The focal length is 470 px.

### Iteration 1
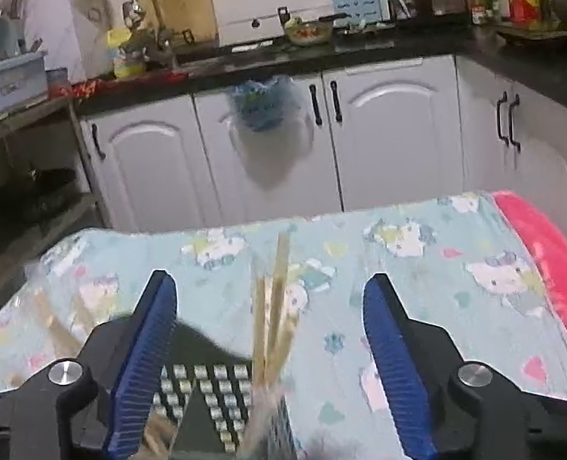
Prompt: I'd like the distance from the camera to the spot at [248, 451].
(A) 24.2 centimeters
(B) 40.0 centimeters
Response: (A)

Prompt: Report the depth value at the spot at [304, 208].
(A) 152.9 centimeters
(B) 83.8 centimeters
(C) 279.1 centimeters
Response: (A)

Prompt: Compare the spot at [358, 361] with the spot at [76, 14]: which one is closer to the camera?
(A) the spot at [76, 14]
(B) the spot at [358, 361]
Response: (B)

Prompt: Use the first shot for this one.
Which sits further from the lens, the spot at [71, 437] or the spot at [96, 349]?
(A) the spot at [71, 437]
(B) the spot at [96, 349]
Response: (B)


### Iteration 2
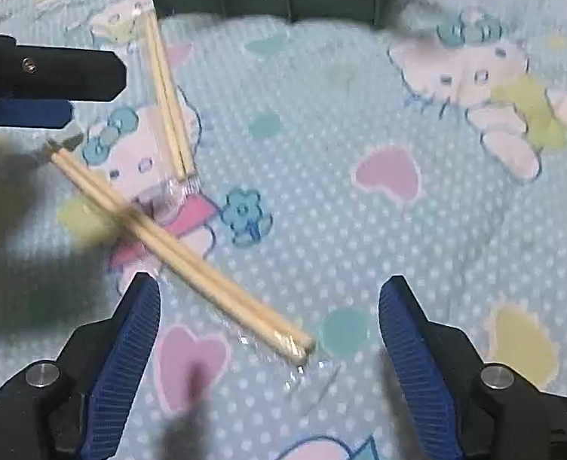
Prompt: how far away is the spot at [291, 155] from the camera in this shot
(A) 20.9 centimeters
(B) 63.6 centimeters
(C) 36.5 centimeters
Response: (A)

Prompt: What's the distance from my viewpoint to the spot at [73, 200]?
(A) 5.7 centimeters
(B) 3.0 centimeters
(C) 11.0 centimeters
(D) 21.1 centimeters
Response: (D)

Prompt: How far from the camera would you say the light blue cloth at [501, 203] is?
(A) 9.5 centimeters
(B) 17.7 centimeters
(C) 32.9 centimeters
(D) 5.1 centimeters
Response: (B)

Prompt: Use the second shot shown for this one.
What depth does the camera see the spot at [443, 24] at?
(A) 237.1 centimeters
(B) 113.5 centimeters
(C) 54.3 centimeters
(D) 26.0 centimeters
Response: (D)

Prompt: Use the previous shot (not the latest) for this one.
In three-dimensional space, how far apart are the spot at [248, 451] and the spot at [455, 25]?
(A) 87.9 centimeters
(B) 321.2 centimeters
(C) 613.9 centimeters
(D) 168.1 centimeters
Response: (D)

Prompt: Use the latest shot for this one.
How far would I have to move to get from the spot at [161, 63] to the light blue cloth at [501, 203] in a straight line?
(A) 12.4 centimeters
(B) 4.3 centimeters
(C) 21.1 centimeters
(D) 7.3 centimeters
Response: (C)

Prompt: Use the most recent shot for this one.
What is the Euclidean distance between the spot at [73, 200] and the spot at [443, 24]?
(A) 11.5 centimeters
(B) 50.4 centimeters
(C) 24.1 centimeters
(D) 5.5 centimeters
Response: (C)

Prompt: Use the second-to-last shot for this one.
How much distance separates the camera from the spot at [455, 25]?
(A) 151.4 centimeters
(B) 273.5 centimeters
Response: (A)

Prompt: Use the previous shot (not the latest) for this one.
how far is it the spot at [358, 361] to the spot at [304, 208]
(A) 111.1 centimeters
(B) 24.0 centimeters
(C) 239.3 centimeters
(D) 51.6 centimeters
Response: (A)

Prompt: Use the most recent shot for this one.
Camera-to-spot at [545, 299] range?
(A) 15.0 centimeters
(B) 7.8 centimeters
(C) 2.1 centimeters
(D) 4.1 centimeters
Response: (A)

